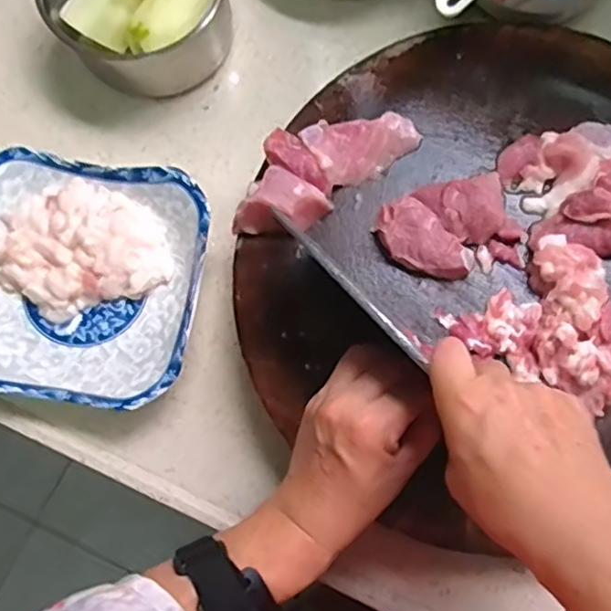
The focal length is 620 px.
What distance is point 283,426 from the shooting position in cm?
40.8

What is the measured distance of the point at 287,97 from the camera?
53.9 cm

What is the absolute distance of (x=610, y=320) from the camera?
1.257ft

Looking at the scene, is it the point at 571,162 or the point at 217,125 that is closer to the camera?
the point at 571,162

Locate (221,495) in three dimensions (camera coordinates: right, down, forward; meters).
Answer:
(-0.058, 0.138, 0.443)

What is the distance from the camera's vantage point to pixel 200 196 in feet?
1.568

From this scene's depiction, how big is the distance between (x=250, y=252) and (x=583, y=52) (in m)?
0.302

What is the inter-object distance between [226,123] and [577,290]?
12.26 inches

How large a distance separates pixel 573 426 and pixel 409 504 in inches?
5.63

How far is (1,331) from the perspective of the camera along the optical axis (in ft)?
1.595

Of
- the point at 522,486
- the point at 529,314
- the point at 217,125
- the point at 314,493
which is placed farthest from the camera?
the point at 217,125

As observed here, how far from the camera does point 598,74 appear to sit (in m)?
0.489

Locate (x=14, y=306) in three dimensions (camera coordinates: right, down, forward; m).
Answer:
(-0.211, 0.005, 0.498)

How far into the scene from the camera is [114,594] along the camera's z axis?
1.009ft

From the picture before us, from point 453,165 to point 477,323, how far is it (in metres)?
0.121

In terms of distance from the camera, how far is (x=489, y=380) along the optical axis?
0.289 meters

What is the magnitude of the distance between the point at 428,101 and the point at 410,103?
0.045ft

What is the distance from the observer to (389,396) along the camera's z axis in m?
0.348

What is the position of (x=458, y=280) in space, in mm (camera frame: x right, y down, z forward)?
(109, -16, 426)

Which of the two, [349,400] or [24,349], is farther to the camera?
[24,349]

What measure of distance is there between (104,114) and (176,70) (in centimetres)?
7.4

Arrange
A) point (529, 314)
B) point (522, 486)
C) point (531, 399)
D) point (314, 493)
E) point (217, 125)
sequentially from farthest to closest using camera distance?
point (217, 125) → point (529, 314) → point (314, 493) → point (531, 399) → point (522, 486)

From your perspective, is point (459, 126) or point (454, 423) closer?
point (454, 423)
